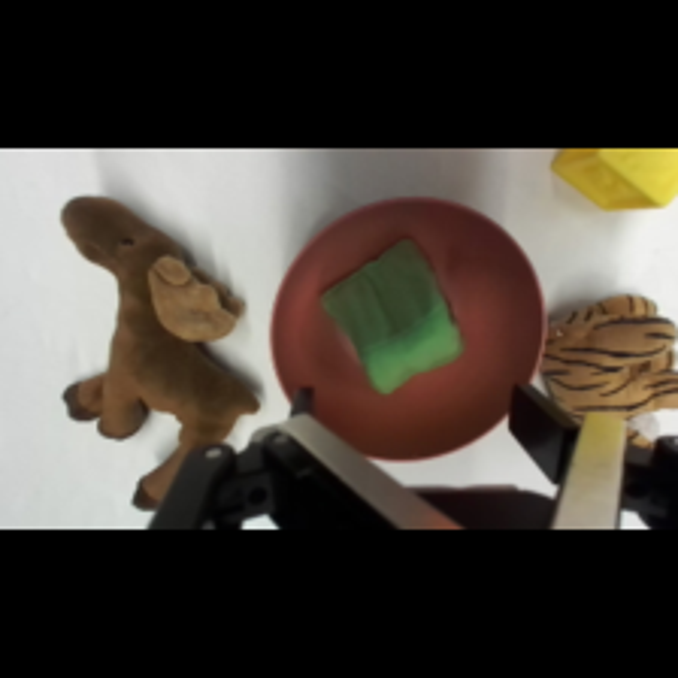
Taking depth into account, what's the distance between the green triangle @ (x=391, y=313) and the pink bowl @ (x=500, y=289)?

0.078 meters

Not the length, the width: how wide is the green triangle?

0.066 meters

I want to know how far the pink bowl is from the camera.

0.250 meters

